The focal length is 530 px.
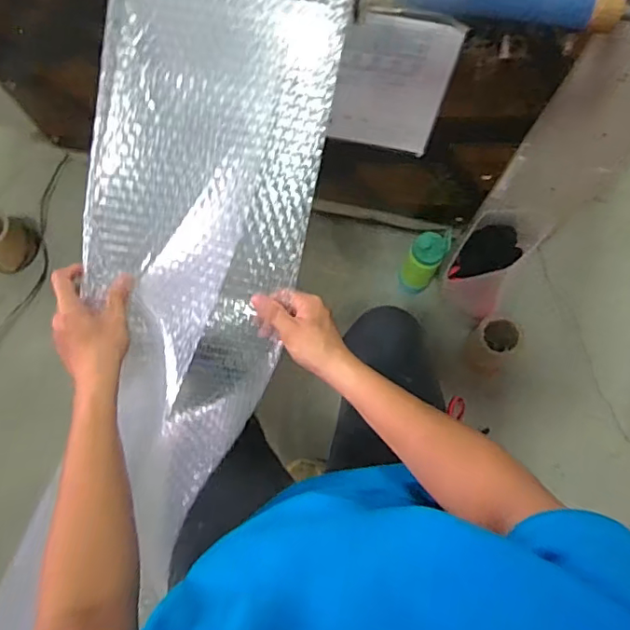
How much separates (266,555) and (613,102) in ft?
2.412

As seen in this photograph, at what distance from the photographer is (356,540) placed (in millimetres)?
380

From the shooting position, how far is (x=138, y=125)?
1.710 ft

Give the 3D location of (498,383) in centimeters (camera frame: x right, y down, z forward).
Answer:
(40.6, 15.2, 118.4)

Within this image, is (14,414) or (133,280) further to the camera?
(14,414)

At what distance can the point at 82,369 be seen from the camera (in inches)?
19.82

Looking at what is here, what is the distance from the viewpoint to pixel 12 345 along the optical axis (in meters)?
1.305

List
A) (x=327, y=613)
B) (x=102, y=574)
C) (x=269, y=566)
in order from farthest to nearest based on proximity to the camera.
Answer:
(x=102, y=574)
(x=269, y=566)
(x=327, y=613)

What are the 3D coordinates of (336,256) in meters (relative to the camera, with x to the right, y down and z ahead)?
(0.053, -0.142, 1.297)

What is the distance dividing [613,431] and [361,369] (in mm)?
961

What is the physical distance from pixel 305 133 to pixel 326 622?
0.408m

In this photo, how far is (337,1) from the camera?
0.486 m

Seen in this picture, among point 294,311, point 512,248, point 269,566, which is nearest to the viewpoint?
point 269,566

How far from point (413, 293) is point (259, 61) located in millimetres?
862

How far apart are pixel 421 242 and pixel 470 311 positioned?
0.213 m

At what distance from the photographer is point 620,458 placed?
1.188m

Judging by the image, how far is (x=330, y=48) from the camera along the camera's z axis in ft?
1.631

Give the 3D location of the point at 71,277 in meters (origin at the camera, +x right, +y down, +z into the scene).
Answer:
(-0.246, -0.038, 0.538)

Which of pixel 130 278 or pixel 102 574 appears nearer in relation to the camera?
pixel 102 574

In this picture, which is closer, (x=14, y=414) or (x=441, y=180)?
(x=441, y=180)

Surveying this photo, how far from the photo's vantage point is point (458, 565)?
32.2 cm

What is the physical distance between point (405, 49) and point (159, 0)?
0.335m

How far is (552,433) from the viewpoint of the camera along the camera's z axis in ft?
3.875
